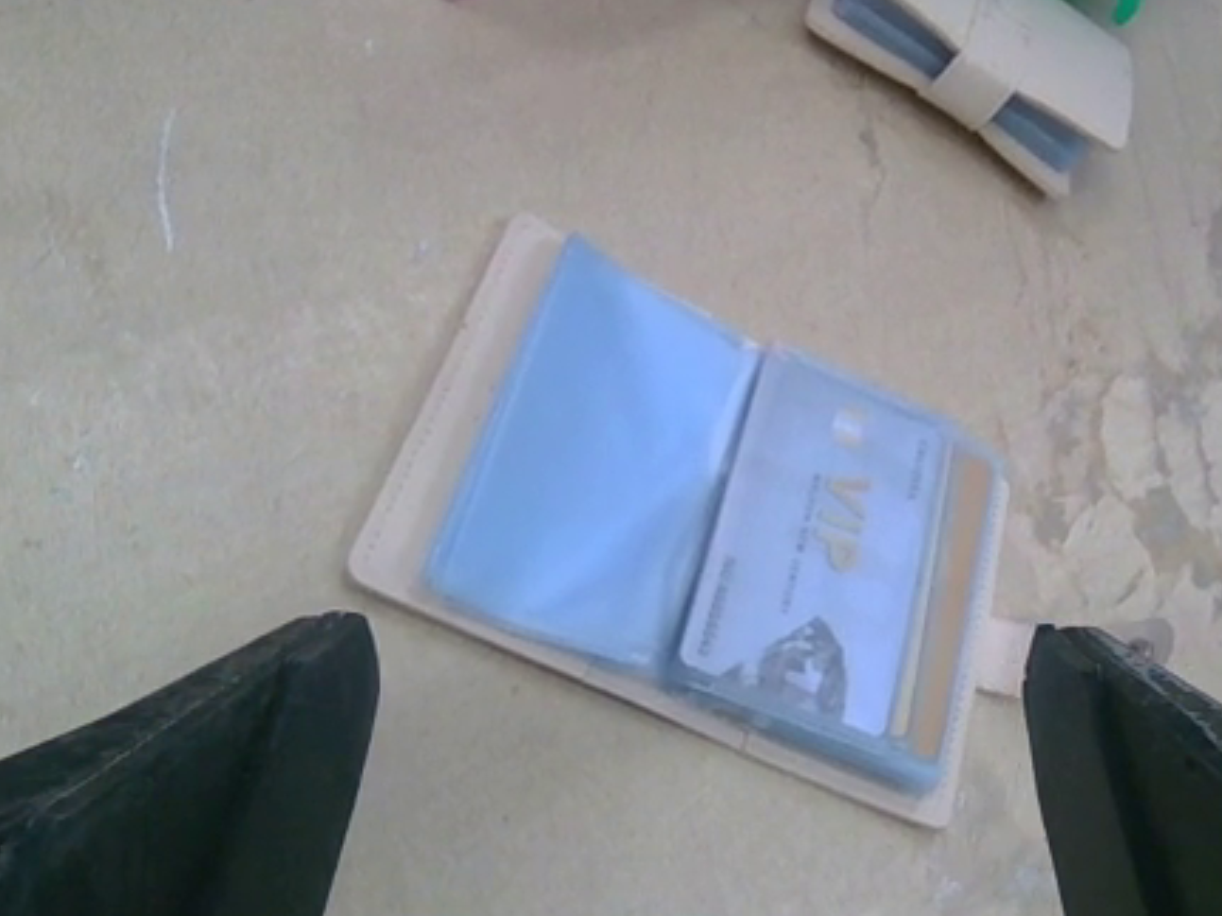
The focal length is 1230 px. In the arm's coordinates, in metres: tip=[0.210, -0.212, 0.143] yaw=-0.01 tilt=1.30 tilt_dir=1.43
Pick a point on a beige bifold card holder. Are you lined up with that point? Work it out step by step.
Beige bifold card holder: pixel (679, 514)
Where the gripper would land if lowered vertically: (447, 800)
Gap right in the image ~ 0.045 m
Gap up in the image ~ 0.068 m
Image right, in the arm's axes = (cos(yaw), sin(yaw)) = (cos(-0.01), sin(-0.01)) = (1.000, -0.010)
Image up, in the arm's axes = (-sin(yaw), cos(yaw)) = (0.010, 1.000)
Move = gap right * image right + gap up * image up = 0.045 * (1.000, -0.010) + 0.068 * (0.010, 1.000) = (0.046, 0.068) m
Target = tip + move = (0.210, -0.212) + (0.046, 0.068) = (0.256, -0.144) m
Distance to move = sqrt(0.046**2 + 0.068**2) = 0.082 m
Lined up (within 0.02 m)? 0.082 >= 0.02, so no
